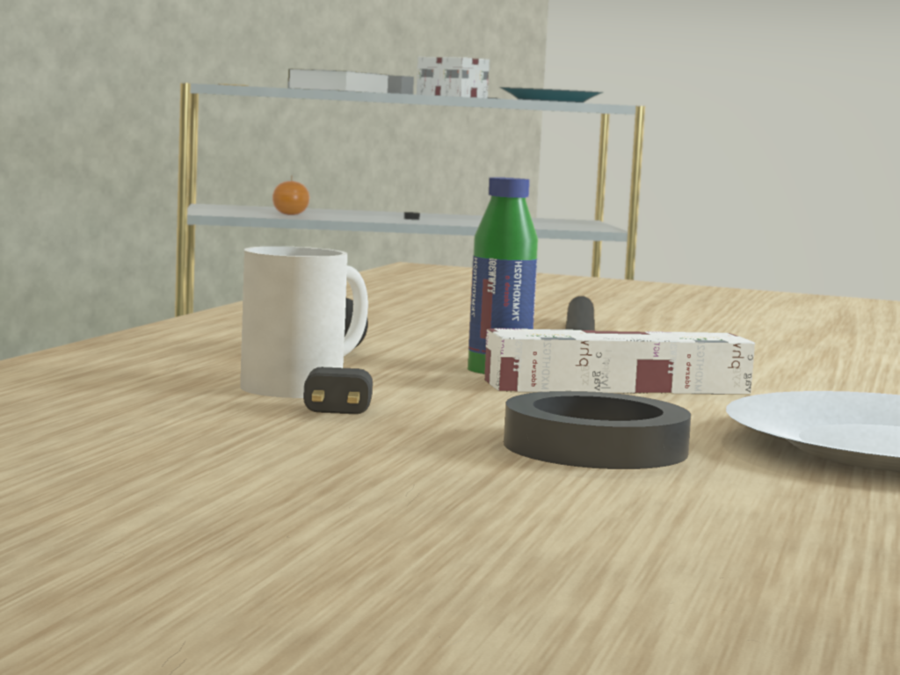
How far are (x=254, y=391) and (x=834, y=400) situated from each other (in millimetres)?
382

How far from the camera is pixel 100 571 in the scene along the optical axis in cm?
64.2

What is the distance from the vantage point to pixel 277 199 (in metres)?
2.874

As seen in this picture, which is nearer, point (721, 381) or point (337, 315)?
point (337, 315)

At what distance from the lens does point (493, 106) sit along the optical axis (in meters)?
2.818

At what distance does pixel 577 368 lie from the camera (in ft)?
3.618

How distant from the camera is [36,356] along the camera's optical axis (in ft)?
3.765

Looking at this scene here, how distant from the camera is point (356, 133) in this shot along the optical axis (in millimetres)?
5780

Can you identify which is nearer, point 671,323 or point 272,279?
point 272,279

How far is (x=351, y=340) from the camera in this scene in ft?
3.622

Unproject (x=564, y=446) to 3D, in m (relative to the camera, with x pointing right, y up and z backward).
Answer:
(0.063, -0.060, -0.876)

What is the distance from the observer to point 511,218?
1.151 metres

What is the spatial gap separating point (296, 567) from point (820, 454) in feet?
1.265

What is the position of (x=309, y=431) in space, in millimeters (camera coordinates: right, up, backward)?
(-82, -56, -932)

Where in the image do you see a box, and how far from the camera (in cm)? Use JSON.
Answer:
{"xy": [619, 361], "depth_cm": 110.8}

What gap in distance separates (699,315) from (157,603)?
3.415 feet

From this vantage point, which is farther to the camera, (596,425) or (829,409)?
(829,409)

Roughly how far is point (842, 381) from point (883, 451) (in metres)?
0.279
